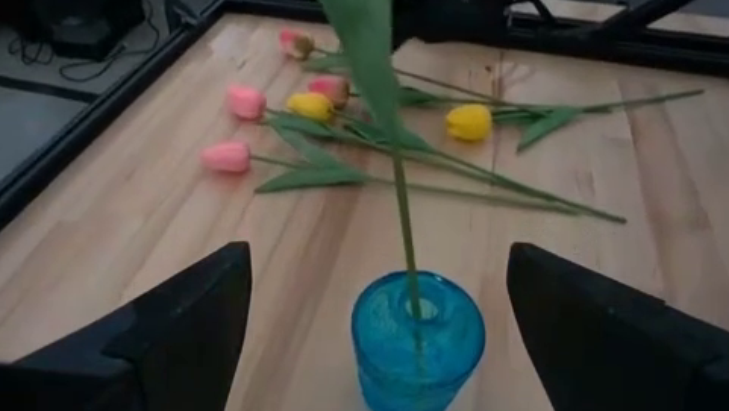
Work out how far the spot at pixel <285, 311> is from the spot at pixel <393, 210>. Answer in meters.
0.133 m
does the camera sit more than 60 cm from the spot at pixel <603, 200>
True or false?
false
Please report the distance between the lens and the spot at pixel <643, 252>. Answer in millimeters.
407 mm
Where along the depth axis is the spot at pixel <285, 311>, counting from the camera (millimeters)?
354 mm
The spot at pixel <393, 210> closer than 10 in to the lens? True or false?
false
